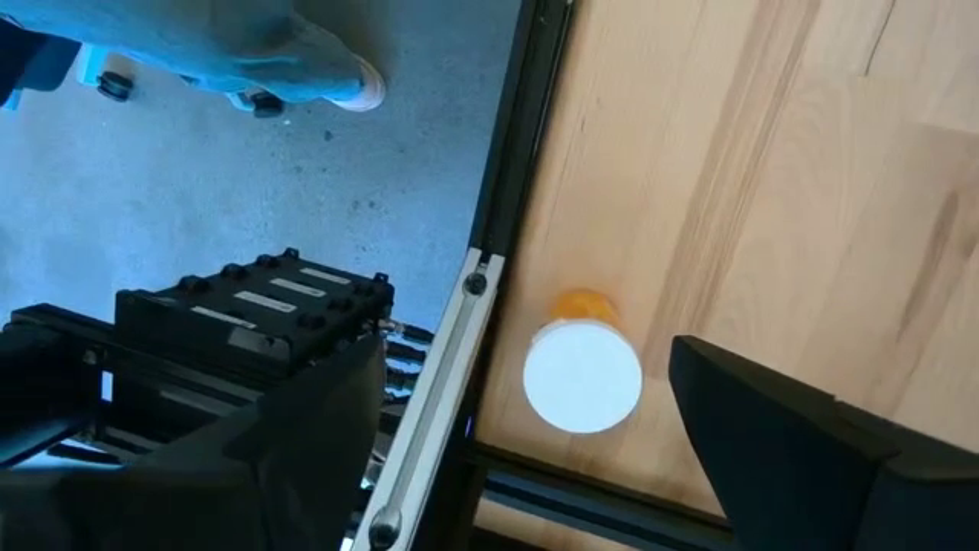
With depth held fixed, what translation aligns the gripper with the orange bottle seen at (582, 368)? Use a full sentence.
Centering the claw on the orange bottle seen at (582, 368) means moving it 2.4 cm to the right and 4.3 cm down.
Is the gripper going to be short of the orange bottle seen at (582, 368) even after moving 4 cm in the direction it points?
yep
